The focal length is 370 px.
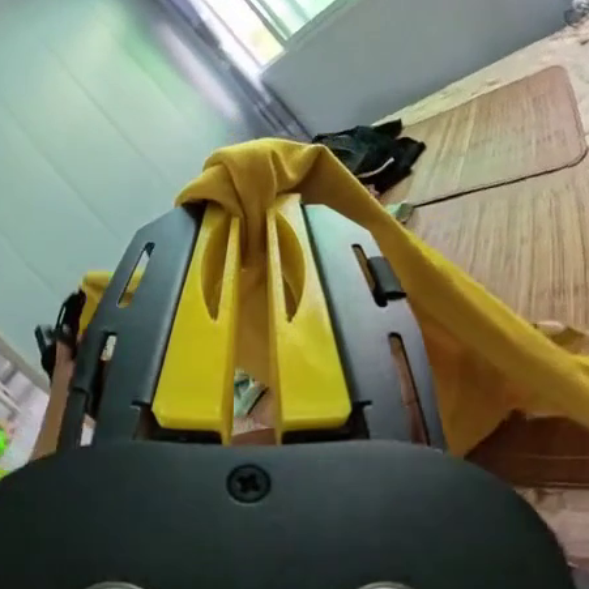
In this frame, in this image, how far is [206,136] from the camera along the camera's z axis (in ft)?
10.492

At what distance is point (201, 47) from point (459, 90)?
273.2 centimetres

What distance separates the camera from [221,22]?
114.12 inches

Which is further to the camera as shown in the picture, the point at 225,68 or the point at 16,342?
the point at 225,68

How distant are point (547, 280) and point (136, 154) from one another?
3030mm

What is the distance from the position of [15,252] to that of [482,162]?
291.3 centimetres

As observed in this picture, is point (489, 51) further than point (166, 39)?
No

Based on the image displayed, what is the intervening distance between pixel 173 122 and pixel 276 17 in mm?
1389

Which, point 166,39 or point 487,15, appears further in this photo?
point 166,39

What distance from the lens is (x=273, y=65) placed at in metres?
3.006

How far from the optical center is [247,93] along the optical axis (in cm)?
330.2

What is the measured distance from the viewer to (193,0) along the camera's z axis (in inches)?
104.41

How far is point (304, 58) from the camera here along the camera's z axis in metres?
2.790

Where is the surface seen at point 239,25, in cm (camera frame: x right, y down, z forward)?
(-49.8, -258.0, 288.2)

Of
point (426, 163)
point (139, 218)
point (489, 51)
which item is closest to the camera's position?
point (426, 163)

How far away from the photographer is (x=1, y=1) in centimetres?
177.7

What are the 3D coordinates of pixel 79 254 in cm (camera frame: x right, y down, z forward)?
(-165.8, -25.2, 252.2)

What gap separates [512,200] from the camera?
987mm

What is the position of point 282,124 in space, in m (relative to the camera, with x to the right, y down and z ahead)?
(-0.097, -1.663, 3.353)

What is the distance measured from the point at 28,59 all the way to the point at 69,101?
0.542 metres

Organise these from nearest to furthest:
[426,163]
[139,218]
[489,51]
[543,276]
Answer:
1. [543,276]
2. [426,163]
3. [489,51]
4. [139,218]

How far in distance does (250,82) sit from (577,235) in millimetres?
3308

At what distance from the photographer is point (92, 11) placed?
7.674 ft
